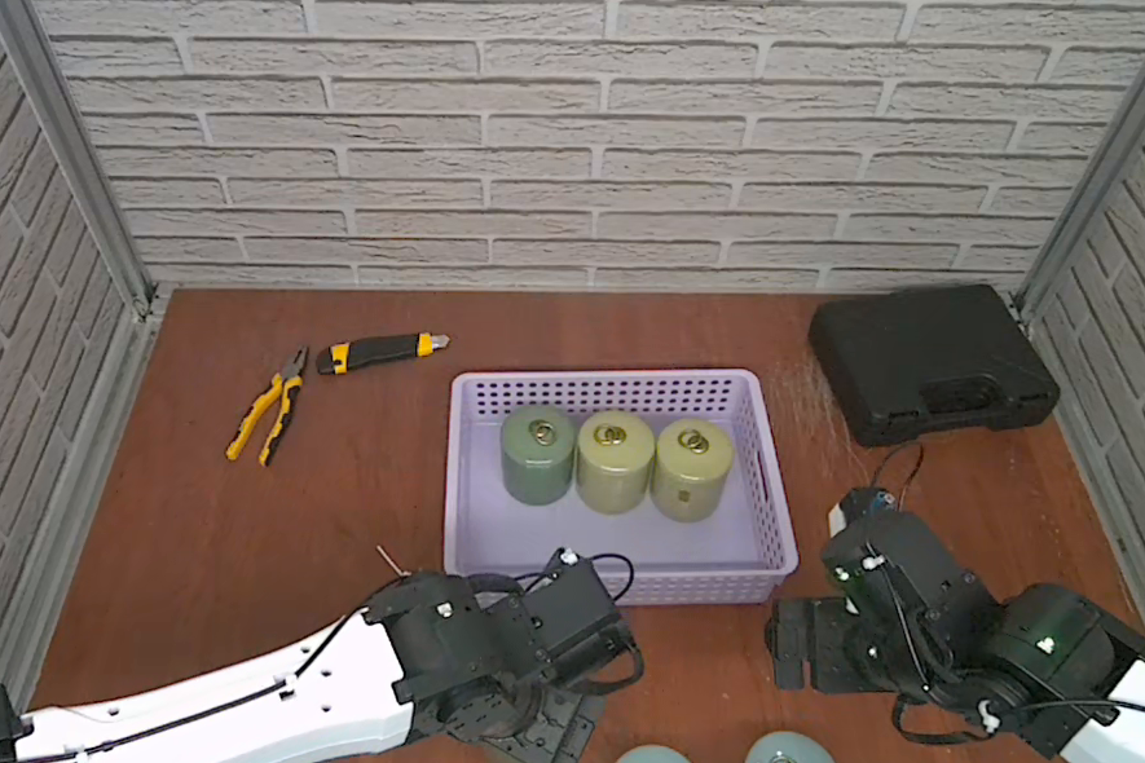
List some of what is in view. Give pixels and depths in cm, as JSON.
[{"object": "yellow black pliers", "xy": [289, 382], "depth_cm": 111.7}, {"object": "black plastic tool case", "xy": [898, 367], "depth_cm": 107.3}, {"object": "yellow black utility knife", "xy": [340, 358], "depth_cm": 113.8}]
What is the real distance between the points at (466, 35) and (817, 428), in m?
0.594
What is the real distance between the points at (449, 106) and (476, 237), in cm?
19.4
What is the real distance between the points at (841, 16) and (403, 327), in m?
0.618
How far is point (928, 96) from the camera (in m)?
1.045
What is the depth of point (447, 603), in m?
0.526
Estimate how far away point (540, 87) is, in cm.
103.9
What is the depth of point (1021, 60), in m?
1.007
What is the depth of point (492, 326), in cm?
121.0
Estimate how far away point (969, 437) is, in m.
1.089
